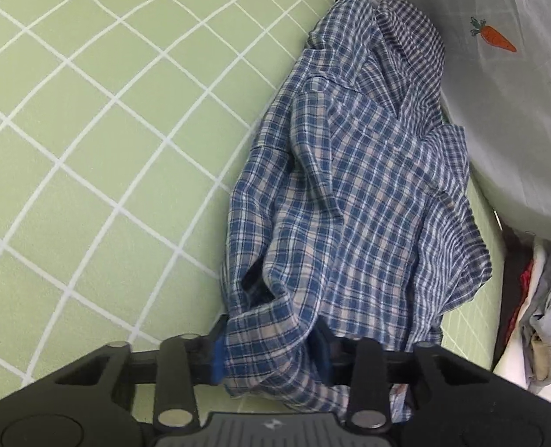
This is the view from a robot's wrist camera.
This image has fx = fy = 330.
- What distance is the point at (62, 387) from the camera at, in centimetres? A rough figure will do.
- 6 cm.
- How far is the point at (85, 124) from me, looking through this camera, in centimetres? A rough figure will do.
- 14 cm.
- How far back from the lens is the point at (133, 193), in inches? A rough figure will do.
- 6 in.
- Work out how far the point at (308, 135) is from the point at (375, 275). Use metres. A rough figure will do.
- 0.10 m.
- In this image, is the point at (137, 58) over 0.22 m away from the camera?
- No.
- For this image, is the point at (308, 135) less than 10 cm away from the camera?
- No.
